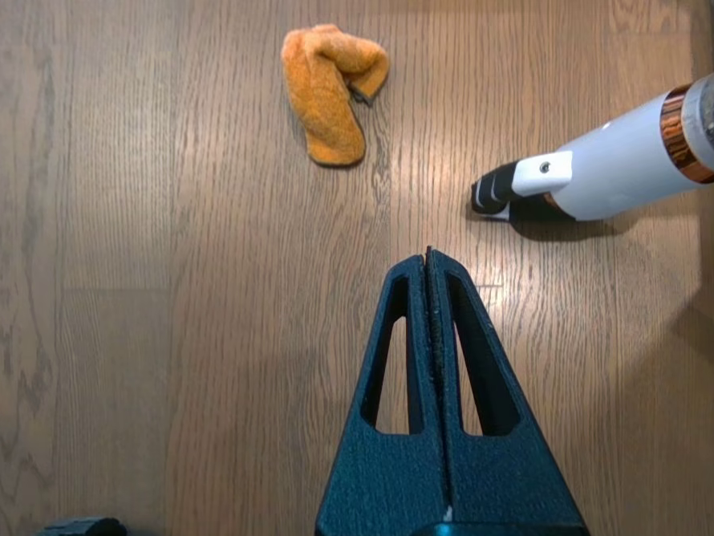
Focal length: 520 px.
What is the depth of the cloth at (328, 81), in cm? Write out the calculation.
True size ≈ 13.2 cm
Opposite edges: (307, 153), (343, 32)
Apparent size = sqrt((343 - 307)^2 + (153 - 32)^2) = 126 px
Distance = focal length * true size / apparent size = 520 * 13.2 / 126 = 54.5 cm
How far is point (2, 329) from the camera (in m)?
0.591
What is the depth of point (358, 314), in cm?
58.3
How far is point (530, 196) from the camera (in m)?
0.499
